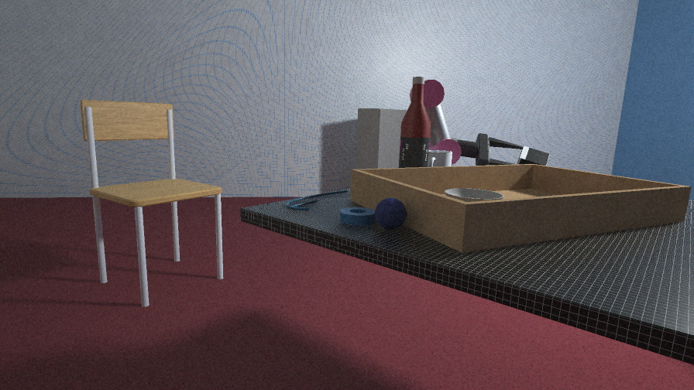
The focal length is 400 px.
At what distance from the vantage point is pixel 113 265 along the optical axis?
6.997ft

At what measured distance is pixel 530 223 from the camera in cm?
65.8

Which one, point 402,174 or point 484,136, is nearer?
point 402,174

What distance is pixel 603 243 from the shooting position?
67.7cm

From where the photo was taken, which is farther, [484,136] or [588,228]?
[484,136]

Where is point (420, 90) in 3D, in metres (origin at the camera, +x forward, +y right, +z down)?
(1.016, 0.187, -0.266)

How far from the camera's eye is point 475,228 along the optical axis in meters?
0.609

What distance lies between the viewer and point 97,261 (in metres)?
2.180

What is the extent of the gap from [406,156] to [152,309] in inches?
50.88

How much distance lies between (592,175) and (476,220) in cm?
60.1

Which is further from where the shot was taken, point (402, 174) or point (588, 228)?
point (402, 174)

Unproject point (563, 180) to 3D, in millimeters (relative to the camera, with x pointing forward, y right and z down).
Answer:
(1094, 591, -39)

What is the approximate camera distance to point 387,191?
79.9 cm

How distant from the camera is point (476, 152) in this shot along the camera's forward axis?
1.284 m

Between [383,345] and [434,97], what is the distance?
2.920 ft

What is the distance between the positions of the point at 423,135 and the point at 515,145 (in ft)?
1.539

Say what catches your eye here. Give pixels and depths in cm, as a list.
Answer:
- box (533, 156): 127.0 cm
- bottle (415, 130): 101.2 cm
- ball (390, 213): 69.2 cm

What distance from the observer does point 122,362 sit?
4.306ft
